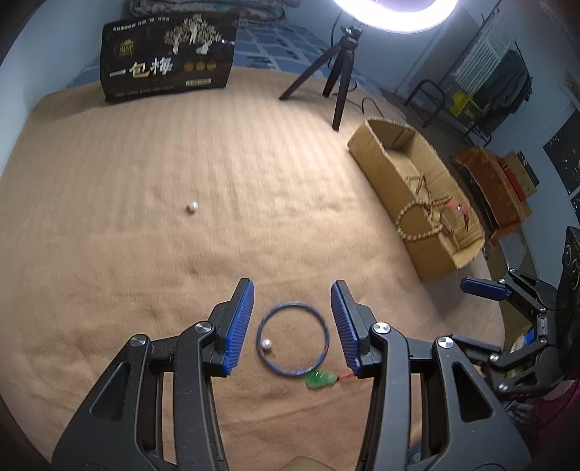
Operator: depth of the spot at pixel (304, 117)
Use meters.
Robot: Approximately 0.363 m.
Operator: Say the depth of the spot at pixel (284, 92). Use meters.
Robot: Approximately 0.374 m.
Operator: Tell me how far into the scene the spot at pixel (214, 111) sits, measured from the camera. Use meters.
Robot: Approximately 0.302 m.
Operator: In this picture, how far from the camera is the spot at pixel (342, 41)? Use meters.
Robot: Approximately 0.274 m.
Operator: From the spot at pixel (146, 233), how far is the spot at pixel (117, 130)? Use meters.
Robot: Approximately 0.188 m.
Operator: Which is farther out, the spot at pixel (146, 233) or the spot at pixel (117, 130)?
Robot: The spot at pixel (117, 130).
